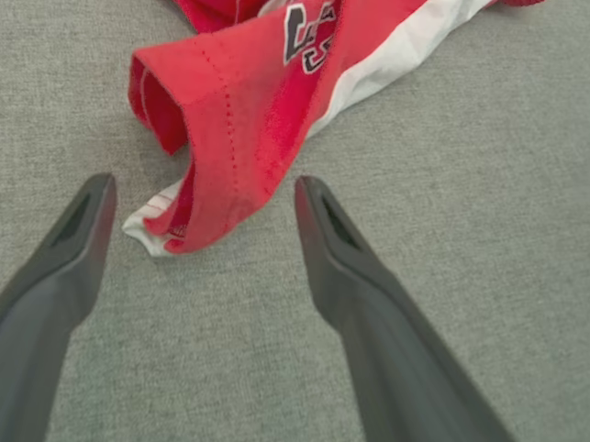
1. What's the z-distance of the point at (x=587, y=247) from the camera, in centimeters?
23.7 centimeters
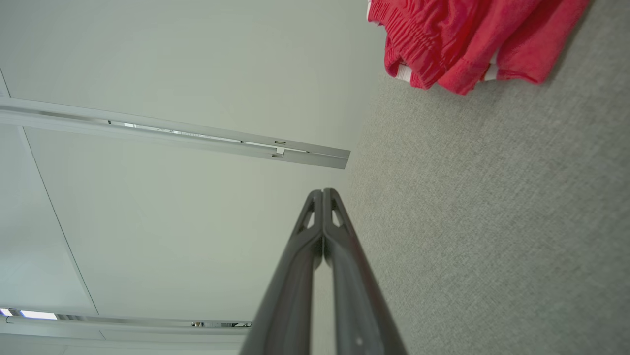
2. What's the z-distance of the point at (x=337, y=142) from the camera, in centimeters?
80.0 centimeters
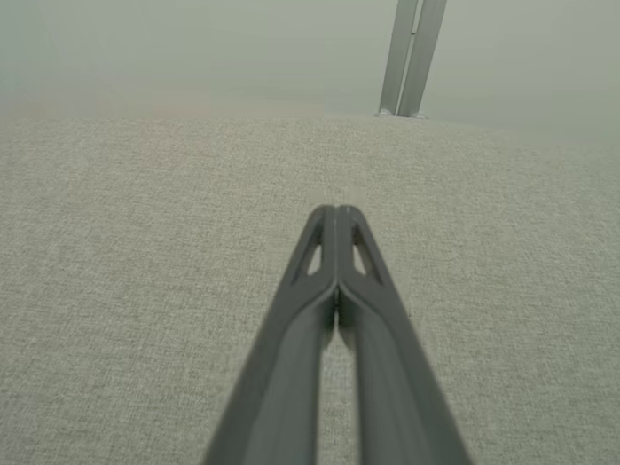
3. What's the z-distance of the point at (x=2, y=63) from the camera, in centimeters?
74.1 centimeters
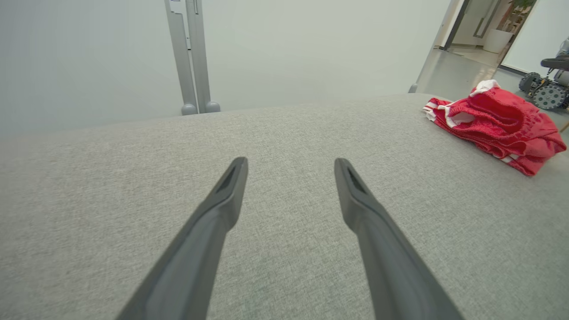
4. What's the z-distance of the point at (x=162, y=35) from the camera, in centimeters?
50.8 centimeters
